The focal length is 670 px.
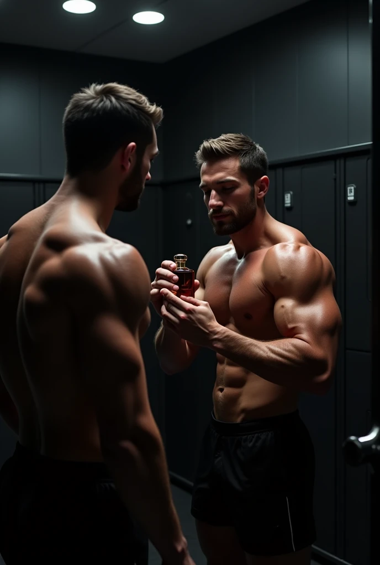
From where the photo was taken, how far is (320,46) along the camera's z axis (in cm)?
319

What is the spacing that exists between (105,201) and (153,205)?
2953 millimetres

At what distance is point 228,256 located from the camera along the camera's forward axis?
2457mm

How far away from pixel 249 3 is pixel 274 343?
79.3 inches

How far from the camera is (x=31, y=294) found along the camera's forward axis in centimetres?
132

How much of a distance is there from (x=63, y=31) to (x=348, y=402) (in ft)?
8.30

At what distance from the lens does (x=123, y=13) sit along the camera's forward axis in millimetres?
3494

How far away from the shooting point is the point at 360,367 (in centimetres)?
299

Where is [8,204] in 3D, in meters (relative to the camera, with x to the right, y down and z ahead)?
(-1.08, -0.46, 3.96)

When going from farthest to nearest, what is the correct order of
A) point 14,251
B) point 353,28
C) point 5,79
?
point 5,79 → point 353,28 → point 14,251

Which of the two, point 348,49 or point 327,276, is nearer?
point 327,276

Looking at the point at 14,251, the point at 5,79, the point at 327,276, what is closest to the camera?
the point at 14,251

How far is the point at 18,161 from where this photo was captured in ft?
13.2

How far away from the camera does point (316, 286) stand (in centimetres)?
212

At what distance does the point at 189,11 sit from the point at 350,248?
1505mm

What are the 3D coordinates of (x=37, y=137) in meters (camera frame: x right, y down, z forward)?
(-0.93, -0.89, 4.08)

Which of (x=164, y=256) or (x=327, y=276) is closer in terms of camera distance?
(x=327, y=276)

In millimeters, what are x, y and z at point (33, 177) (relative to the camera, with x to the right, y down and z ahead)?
(-940, -630, 4008)

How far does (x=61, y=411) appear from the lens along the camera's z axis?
1.36m

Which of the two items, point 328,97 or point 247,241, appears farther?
point 328,97

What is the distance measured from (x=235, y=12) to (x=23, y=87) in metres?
1.38

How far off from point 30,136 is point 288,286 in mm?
2498

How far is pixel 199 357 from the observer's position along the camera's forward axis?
13.1 feet
